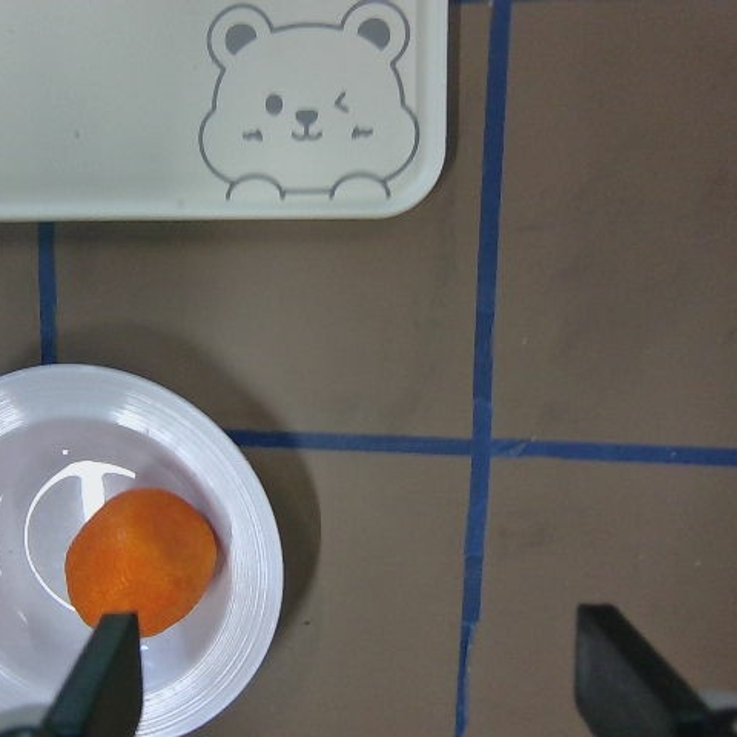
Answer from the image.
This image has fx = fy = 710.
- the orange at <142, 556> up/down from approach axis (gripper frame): down by 5.9 centimeters
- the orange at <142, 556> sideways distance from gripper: left by 9.3 centimeters
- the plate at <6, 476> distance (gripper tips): 30.6 centimeters
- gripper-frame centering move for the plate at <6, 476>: left by 18.1 centimeters and down by 3.1 centimeters
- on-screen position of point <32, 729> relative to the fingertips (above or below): below
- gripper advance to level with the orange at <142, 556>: 19.5 centimeters
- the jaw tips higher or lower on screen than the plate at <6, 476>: lower
